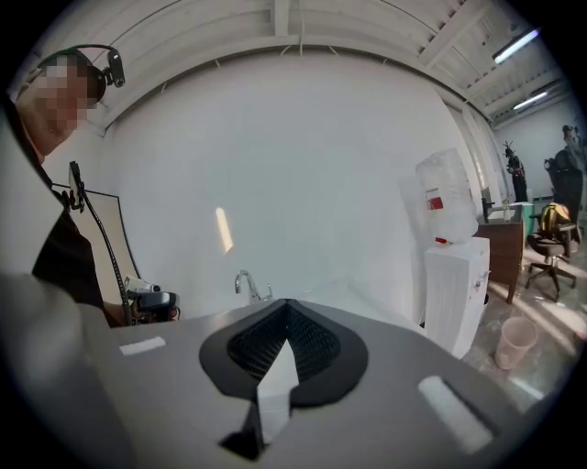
camera-to-point at (378, 227) distance: 75.1 cm
the point at (169, 170) camera distance: 69.2 cm
the point at (241, 254) camera distance: 71.6 cm
range to the point at (244, 133): 71.5 cm
